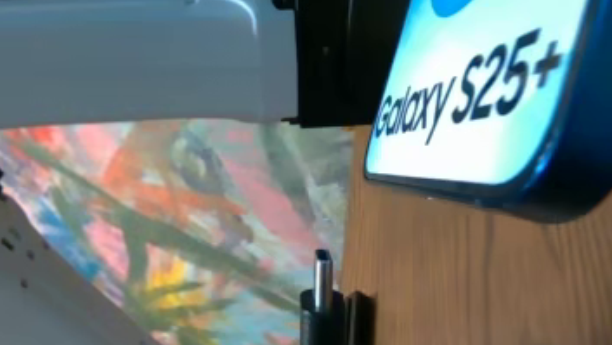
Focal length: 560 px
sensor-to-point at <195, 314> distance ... 53.4 in.
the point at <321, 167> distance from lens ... 38.8 in.
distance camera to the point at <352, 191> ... 30.0 in.
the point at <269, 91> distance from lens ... 9.1 in.
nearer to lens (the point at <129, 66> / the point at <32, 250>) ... The point at <129, 66>.
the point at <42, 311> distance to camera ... 11.8 in.
